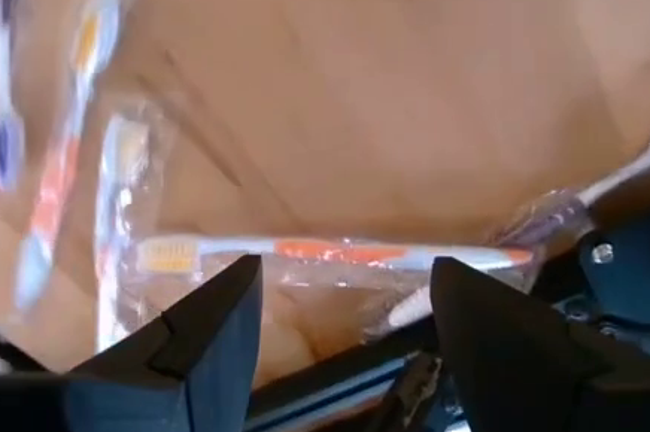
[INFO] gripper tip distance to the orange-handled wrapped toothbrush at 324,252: 12.7 cm.
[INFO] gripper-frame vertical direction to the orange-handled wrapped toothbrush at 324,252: Down.
